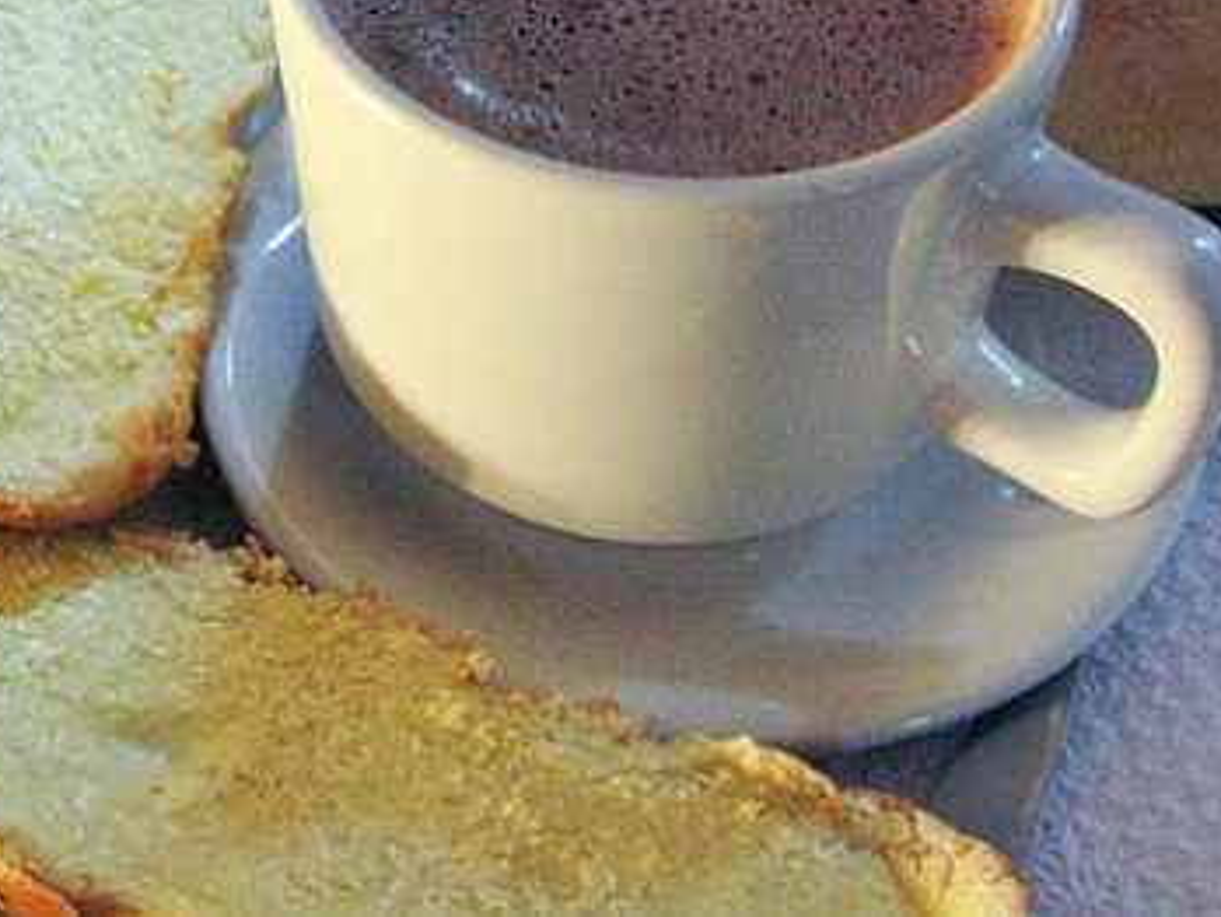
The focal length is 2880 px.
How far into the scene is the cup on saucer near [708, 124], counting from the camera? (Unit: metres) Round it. about 0.33 meters
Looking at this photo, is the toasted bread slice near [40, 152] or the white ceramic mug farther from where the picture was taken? the toasted bread slice
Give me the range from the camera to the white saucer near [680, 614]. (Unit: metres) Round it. about 0.35 meters
